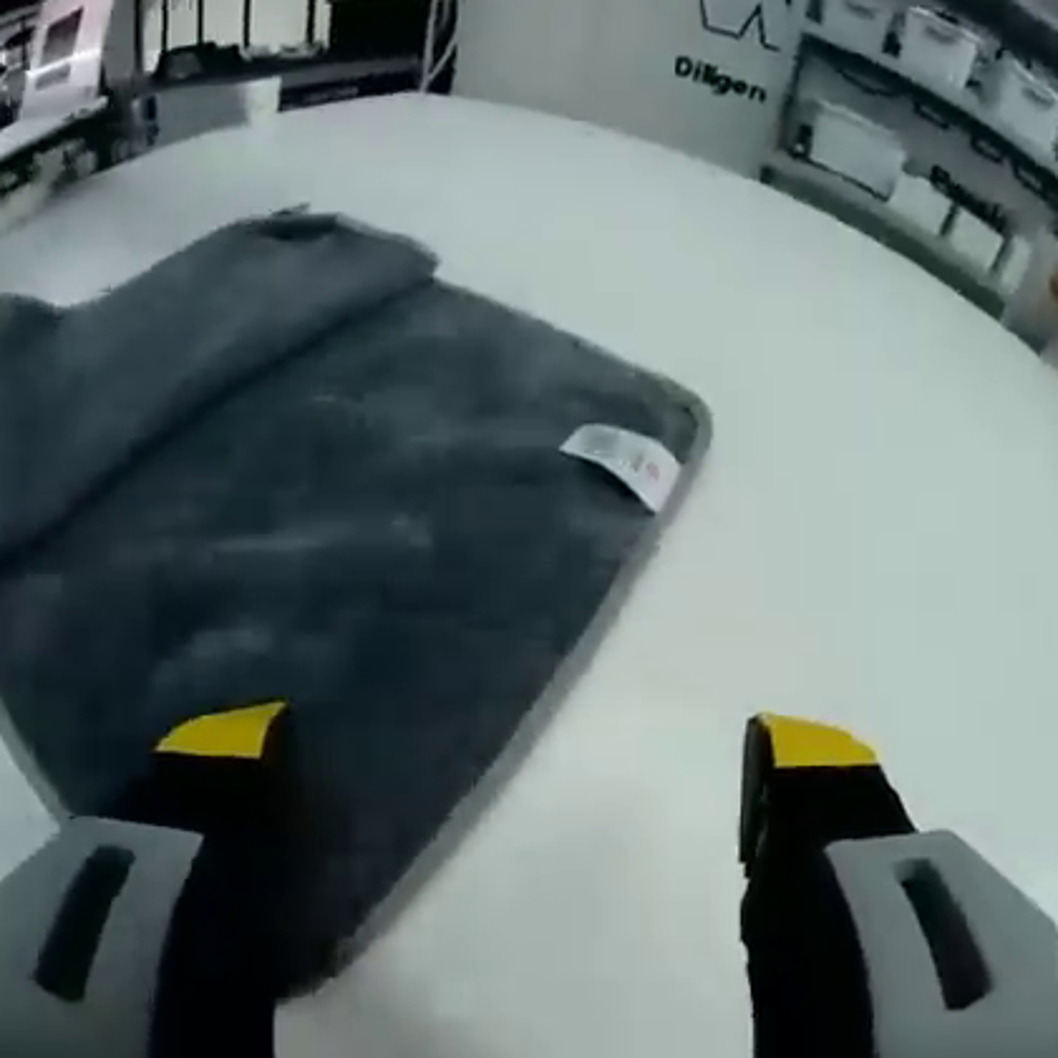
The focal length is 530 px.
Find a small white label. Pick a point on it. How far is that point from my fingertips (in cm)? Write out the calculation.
Where the fingertips would meet: pixel (541, 687), depth ≈ 12.8 cm
Small white label: pixel (623, 457), depth ≈ 23.6 cm
Forward = object depth − fingertip depth = 23.6 − 12.8 = 10.8 cm
Right of the fingertips ≈ 4.6 cm
Down from the fingertips ≈ -6.2 cm
Straight-line distance = √(forward² + right² + down²) = √(10.8² + 4.6² + (-6.2)²) = 13.3 cm
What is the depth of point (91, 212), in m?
0.43
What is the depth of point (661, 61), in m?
2.17
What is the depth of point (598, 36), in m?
2.21
